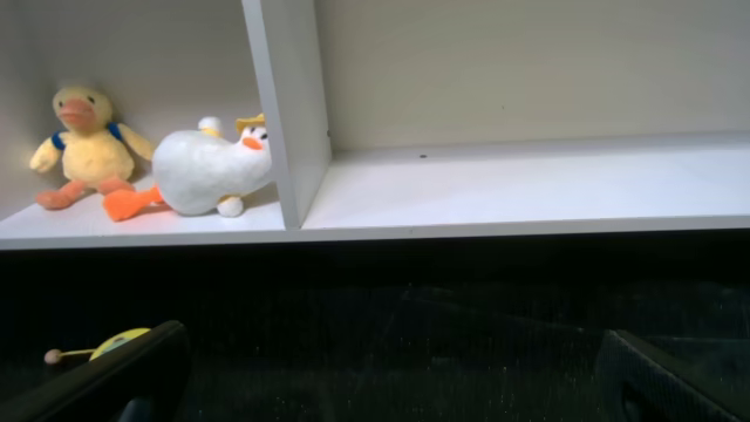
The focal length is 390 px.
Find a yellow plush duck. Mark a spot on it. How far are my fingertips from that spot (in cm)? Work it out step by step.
Where the fingertips would meet: pixel (374, 332), depth ≈ 9.9 cm
Yellow plush duck: pixel (97, 160), depth ≈ 40.9 cm
Forward = object depth - fingertip depth = 40.9 - 9.9 = 31.0 cm
Right of the fingertips ≈ -29.6 cm
Down from the fingertips ≈ -8.9 cm
Distance = √(forward² + right² + down²) = √(31.0² + (-29.6)² + (-8.9)²) = 43.8 cm
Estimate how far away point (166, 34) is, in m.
0.42
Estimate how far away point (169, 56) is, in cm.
42.7
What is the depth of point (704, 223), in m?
0.30
